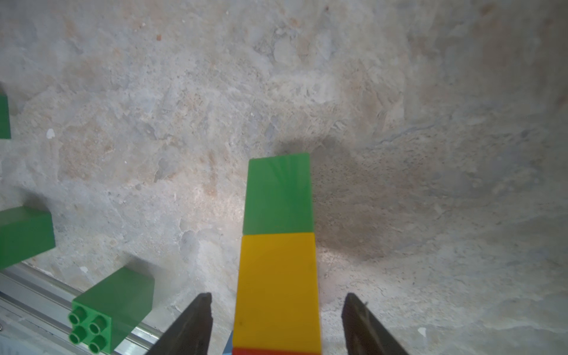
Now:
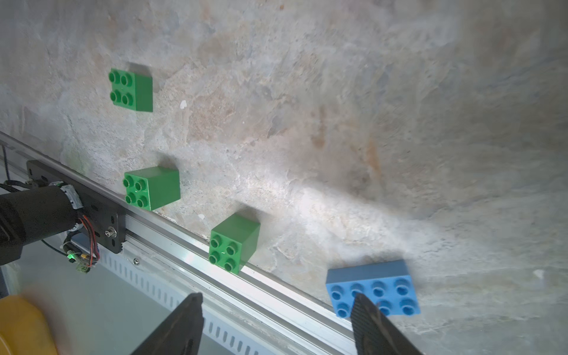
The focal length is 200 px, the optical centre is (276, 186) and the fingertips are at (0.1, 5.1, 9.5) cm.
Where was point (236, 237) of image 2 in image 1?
[106, 308]
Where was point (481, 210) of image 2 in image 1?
[370, 270]
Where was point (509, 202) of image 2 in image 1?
[392, 263]
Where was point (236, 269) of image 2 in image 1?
[107, 347]
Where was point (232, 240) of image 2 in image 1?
[98, 313]
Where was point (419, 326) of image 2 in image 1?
out of view
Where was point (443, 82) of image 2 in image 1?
[325, 140]
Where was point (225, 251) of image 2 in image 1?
[89, 329]
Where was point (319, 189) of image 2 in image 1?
[215, 242]
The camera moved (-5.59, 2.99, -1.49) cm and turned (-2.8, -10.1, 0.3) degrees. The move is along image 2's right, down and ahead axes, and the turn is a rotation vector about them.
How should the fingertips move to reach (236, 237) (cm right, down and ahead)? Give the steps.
Match in image 1: (106, 308)
Lens distortion: small
With the camera's turn undone = (106, 308) rotated by (2.8, 10.1, -0.3) degrees = (163, 283)
Shift in x = 163 - 236 = -73 px
Pixels from centre = 163 - 276 = -113 px
Depth = (focal length * move right - pixels from centre * move ahead) / shift = (200 * (-5.59) - (-113) * (-1.49)) / (-73) = (-1118 - 168.37) / (-73) = -1286.37 / (-73) = 17.6 cm
Right of the camera: about -3.5 cm
Down from the camera: about 4.2 cm
From the fingertips = (right, down, depth) - fingertips = (-3.5, 4.2, 17.6) - (0.1, 5.1, 9.5) = (-3.6, -0.9, 8.1) cm
Would the fingertips close on that exact spot? no
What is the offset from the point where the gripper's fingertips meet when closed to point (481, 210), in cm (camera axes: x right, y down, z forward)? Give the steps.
Match in image 1: (370, 270)
Lens distortion: small
With the camera's turn undone = (370, 270) rotated by (2.8, 10.1, -0.3) degrees = (415, 266)
Shift in x = 415 - 481 = -66 px
Pixels from centre = 415 - 276 = 139 px
Depth = (focal length * move right - pixels from centre * move ahead) / shift = (200 * (-5.59) - 139 * (-1.49)) / (-66) = (-1118 - (-207.11)) / (-66) = -910.89 / (-66) = 13.8 cm
Right of the camera: about 14.2 cm
Down from the camera: about 1.5 cm
From the fingertips = (right, down, depth) - fingertips = (14.2, 1.5, 13.8) - (0.1, 5.1, 9.5) = (14.1, -3.6, 4.3) cm
Would the fingertips close on that exact spot? no
